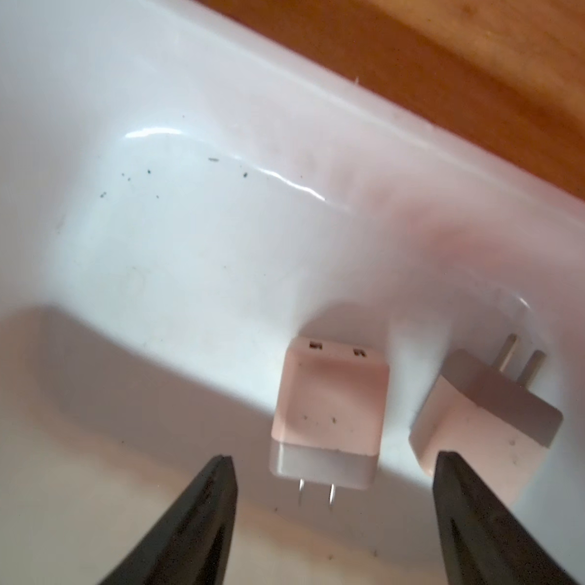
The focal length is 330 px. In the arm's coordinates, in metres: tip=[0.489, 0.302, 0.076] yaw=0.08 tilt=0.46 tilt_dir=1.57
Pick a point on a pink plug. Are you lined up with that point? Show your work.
Pink plug: pixel (328, 420)
Going straight down, the gripper lands at: (333, 432)
Offset right in the image ≈ -0.003 m
Offset up in the image ≈ 0.004 m
Image right, in the arm's axes = (cos(yaw), sin(yaw)) = (cos(0.08), sin(0.08)) = (0.997, 0.080)
Image up, in the arm's axes = (-sin(yaw), cos(yaw)) = (-0.080, 0.997)
Move = offset right × image right + offset up × image up = -0.003 × (0.997, 0.080) + 0.004 × (-0.080, 0.997) = (-0.003, 0.004) m
Goal = tip + move = (0.489, 0.302) + (-0.003, 0.004) = (0.486, 0.306) m
Distance to move = √((-0.003)² + 0.004²) = 0.005 m
Lined up (within 0.02 m)? 0.005 < 0.02, so yes
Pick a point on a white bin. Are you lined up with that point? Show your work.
White bin: pixel (130, 151)
Going straight down, the gripper lands at: (333, 432)
Offset right in the image ≈ -0.085 m
Offset up in the image ≈ 0.102 m
Image right, in the arm's axes = (cos(yaw), sin(yaw)) = (cos(0.08), sin(0.08)) = (0.997, 0.080)
Image up, in the arm's axes = (-sin(yaw), cos(yaw)) = (-0.080, 0.997)
Move = offset right × image right + offset up × image up = -0.085 × (0.997, 0.080) + 0.102 × (-0.080, 0.997) = (-0.093, 0.095) m
Goal = tip + move = (0.489, 0.302) + (-0.093, 0.095) = (0.396, 0.397) m
Distance to move = √((-0.093)² + 0.095²) = 0.133 m
Lined up (within 0.02 m)? 0.133 ≥ 0.02, so no
